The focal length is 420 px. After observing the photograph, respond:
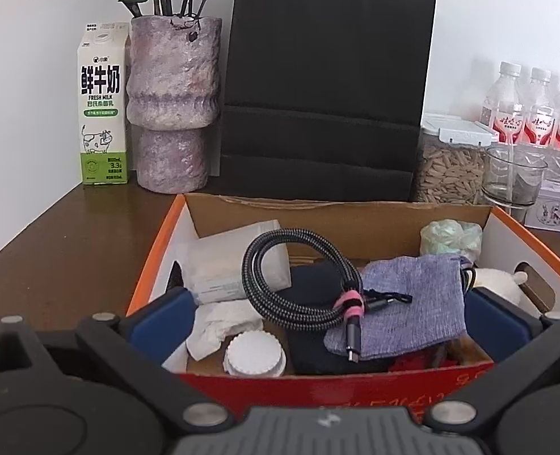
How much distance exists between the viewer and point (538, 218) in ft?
1.755

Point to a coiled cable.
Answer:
[291,315]

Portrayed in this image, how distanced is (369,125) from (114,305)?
14.51 inches

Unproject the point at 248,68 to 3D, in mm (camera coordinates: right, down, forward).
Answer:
(-43, -198, 508)

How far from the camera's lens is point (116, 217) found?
511mm

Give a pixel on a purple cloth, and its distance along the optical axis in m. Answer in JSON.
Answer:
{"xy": [414, 306], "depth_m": 0.296}

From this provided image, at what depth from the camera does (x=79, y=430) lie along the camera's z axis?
55 millimetres

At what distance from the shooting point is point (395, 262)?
380 mm

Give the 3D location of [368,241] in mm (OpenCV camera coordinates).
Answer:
(90, 15, 428)

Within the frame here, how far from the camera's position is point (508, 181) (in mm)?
517

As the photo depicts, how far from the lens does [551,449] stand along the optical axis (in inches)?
1.80

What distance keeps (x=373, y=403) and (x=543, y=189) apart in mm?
470

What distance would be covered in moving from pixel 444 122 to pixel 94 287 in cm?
49.5

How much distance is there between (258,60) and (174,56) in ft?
0.353

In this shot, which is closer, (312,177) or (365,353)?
(365,353)

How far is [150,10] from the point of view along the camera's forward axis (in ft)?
1.597

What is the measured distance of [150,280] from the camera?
27.2 centimetres

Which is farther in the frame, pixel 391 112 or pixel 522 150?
pixel 522 150

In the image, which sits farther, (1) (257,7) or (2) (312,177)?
(2) (312,177)
